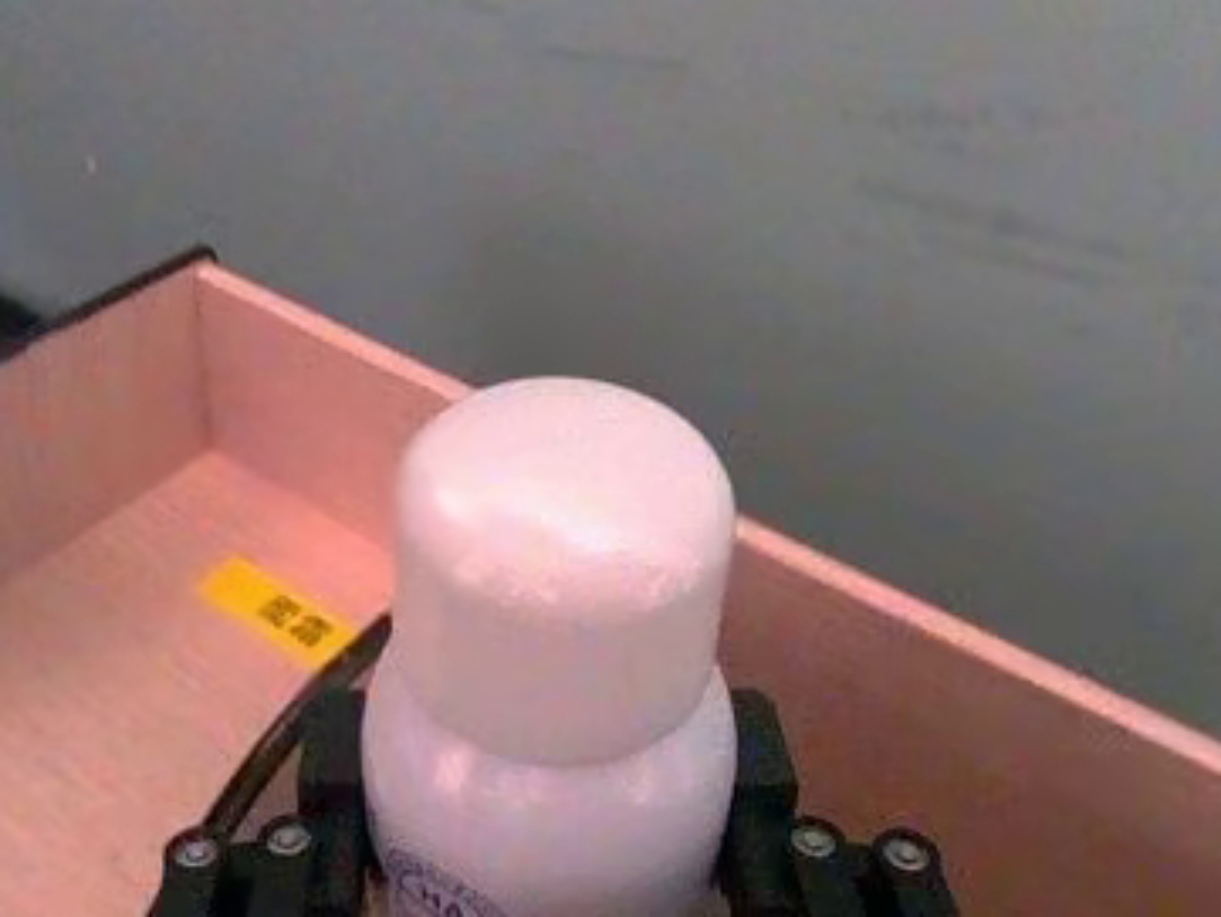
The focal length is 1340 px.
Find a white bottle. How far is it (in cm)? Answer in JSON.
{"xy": [549, 725], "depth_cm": 12.7}
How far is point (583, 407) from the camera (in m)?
0.14
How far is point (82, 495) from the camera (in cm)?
30.8
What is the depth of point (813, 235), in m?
0.32
